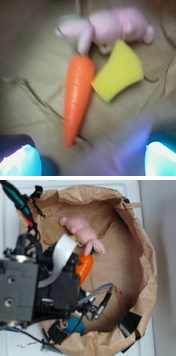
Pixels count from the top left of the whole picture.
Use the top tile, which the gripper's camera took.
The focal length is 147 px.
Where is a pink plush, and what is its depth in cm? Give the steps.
Pixel: (111, 26)
Endpoints: (100, 11), (109, 51)
Span in pixels = √((109 − 100)² + (51 − 11)²) = 41 px
True span ≈ 4.0 cm
Depth = focal length × true span ÷ span in pixels = 147 × 4.0 ÷ 41 = 14.3 cm
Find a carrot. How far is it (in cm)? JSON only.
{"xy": [77, 97], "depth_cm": 15.2}
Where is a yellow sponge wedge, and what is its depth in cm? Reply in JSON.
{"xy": [119, 71], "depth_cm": 14.5}
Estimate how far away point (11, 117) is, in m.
0.17
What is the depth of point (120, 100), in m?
0.17
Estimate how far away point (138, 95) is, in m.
0.17
